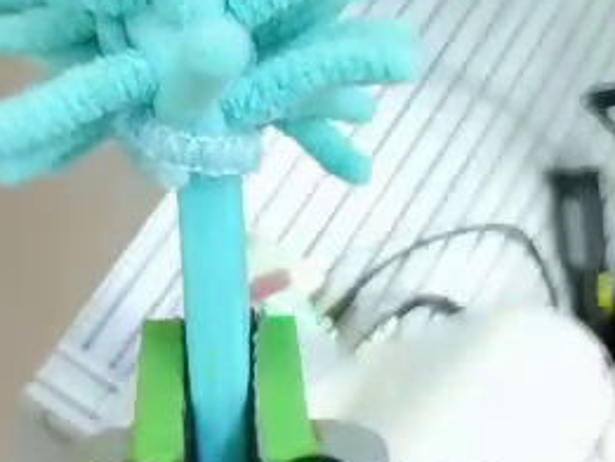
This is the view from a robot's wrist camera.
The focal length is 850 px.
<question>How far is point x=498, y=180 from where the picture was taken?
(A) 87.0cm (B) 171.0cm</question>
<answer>(A)</answer>
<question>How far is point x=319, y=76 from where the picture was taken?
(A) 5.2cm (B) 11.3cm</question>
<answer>(B)</answer>
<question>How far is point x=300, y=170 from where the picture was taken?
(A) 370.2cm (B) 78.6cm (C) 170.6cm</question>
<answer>(B)</answer>
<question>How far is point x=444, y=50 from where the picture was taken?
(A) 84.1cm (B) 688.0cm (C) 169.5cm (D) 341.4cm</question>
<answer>(A)</answer>
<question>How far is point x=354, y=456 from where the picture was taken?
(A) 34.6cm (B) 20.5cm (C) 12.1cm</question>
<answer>(C)</answer>
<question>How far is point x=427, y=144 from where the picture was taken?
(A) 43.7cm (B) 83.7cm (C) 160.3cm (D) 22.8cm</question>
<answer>(B)</answer>
